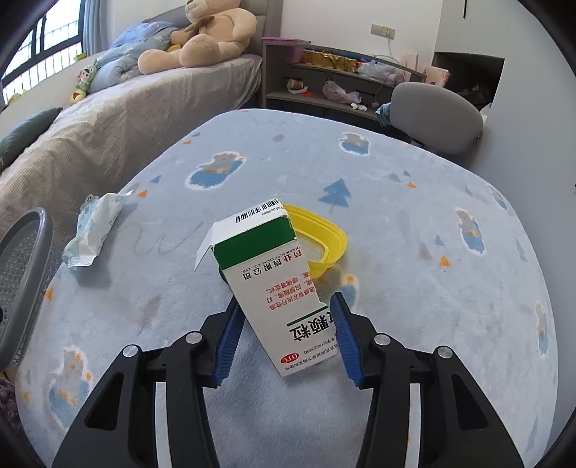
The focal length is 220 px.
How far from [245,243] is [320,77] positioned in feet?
4.680

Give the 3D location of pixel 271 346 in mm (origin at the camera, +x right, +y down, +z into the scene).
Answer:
(-8, 52, 100)

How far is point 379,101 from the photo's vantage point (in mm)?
1055

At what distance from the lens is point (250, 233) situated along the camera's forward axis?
0.092 metres

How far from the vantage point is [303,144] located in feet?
1.019

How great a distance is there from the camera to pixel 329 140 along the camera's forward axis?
328 millimetres

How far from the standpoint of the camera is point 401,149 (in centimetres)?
34.8

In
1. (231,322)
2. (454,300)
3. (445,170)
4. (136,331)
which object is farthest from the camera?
(445,170)

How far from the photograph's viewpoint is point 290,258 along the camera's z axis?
96 mm

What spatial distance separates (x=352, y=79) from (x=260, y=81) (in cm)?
59.4

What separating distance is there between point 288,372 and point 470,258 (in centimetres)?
23.8

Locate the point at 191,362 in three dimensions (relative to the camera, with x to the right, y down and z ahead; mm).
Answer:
(-33, 42, 63)

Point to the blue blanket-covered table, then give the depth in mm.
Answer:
[414, 202], 247 mm

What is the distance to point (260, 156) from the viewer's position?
0.277 m

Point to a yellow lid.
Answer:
(320,241)

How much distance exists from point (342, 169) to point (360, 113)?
86.3 cm

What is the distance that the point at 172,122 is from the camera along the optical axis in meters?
0.680

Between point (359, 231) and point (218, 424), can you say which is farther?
point (359, 231)

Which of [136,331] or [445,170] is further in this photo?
[445,170]
